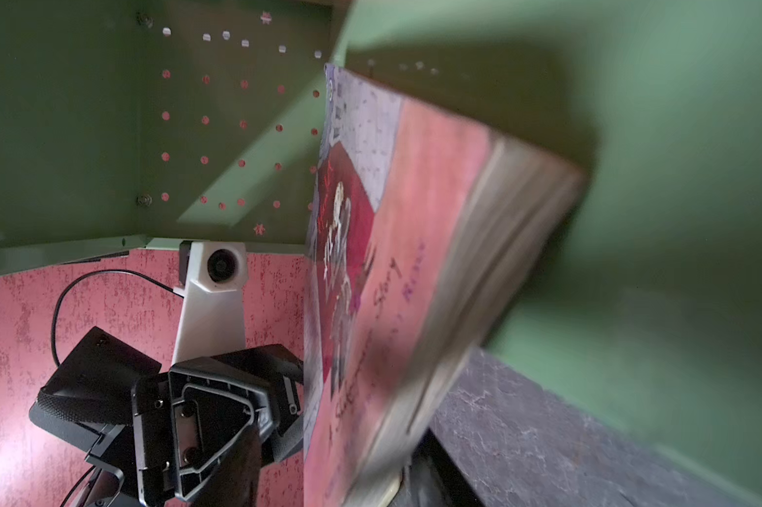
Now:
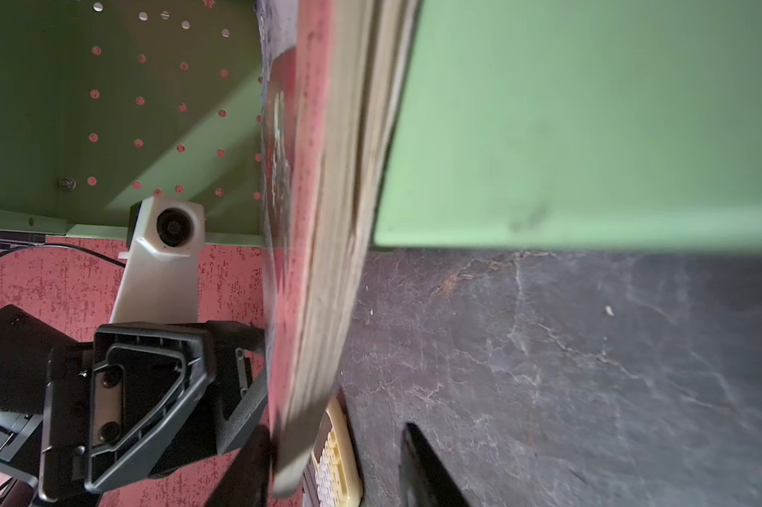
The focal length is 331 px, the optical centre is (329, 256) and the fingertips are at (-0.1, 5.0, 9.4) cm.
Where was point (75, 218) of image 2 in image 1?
[152, 231]
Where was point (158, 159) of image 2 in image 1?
[222, 174]
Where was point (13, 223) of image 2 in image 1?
[113, 247]
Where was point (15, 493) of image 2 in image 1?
[103, 480]
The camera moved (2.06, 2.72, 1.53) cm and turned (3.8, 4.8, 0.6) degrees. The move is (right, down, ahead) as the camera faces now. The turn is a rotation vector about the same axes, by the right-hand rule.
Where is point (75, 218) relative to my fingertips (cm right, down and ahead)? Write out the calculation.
In image 1: (152, 231)
Lens distortion: small
With the camera's turn undone = (152, 231) rotated by (-3.8, -4.8, -0.6) degrees = (115, 254)
Parallax in x = 115 − 75 = 40 px
Pixels from centre = 115 − 329 = -214 px
Depth = (focal length × move right − pixels from centre × move ahead) ÷ parallax = (331 × 2.06 − (-214) × 1.53) ÷ 40 = (681.86 − (-327.42)) ÷ 40 = 1009.28 ÷ 40 = 25.2 cm
Right of the camera ≈ -19.4 cm
Down from the camera ≈ -2.7 cm
From the fingertips = (right, down, depth) − fingertips = (-19.4, -2.7, 25.2) − (-0.1, 5.0, 9.4) = (-19.3, -7.7, 15.8) cm
Between the fingers? no
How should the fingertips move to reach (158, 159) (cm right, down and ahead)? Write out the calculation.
In image 1: (222, 174)
Lens distortion: small
With the camera's turn undone = (222, 174) rotated by (-3.8, -4.8, -0.6) degrees = (191, 196)
Parallax in y = 196 − 159 = 37 px
Pixels from centre = 196 − 256 = -60 px
Depth = (focal length × move down − pixels from centre × move ahead) ÷ parallax = (331 × 2.72 − (-60) × 1.53) ÷ 37 = (900.32 − (-91.8)) ÷ 37 = 992.12 ÷ 37 = 26.8 cm
Right of the camera ≈ -13.9 cm
Down from the camera ≈ -7.4 cm
From the fingertips = (right, down, depth) − fingertips = (-13.9, -7.4, 26.8) − (-0.1, 5.0, 9.4) = (-13.8, -12.4, 17.4) cm
Between the fingers? no
